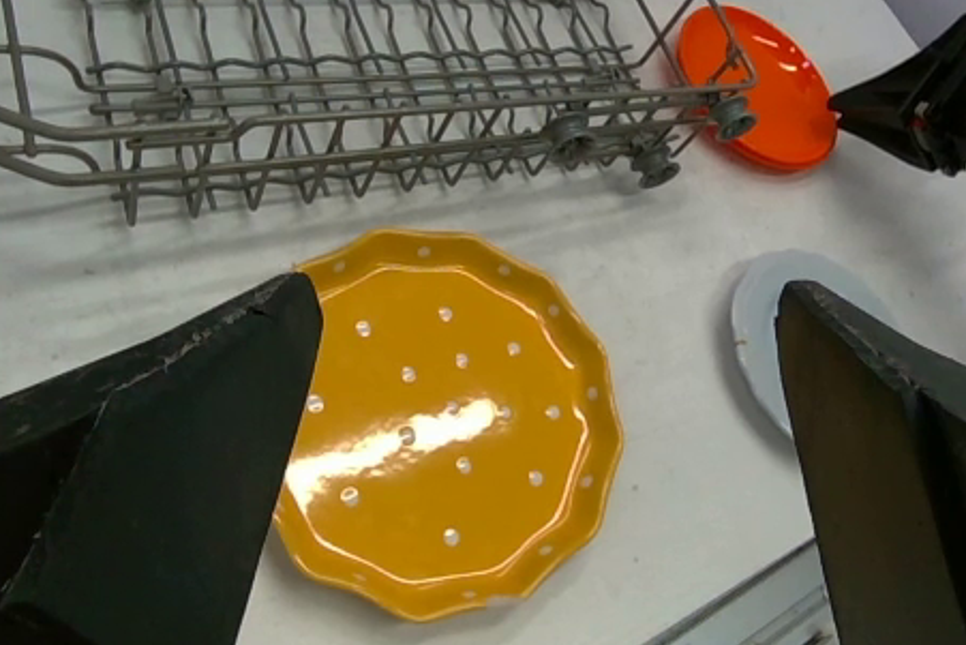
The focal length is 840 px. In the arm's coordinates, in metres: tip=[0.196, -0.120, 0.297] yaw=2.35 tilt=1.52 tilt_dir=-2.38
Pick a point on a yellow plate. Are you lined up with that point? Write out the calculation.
Yellow plate: pixel (457, 442)
Going straight down, the gripper lands at: (271, 595)
Gap right in the picture ≈ 0.074 m
Gap up in the picture ≈ 0.078 m
Picture right, in the arm's axes = (cos(yaw), sin(yaw)) = (cos(2.35), sin(2.35)) = (-0.703, 0.711)
Picture up, in the arm's axes = (-sin(yaw), cos(yaw)) = (-0.711, -0.703)
Move = gap right × picture right + gap up × picture up = 0.074 × (-0.703, 0.711) + 0.078 × (-0.711, -0.703) = (-0.107, -0.002) m
New position = tip + move = (0.196, -0.120) + (-0.107, -0.002) = (0.089, -0.122) m
Length of the move = √((-0.107)² + (-0.002)²) = 0.107 m
Lined up (within 0.02 m)? 0.107 ≥ 0.02, so no
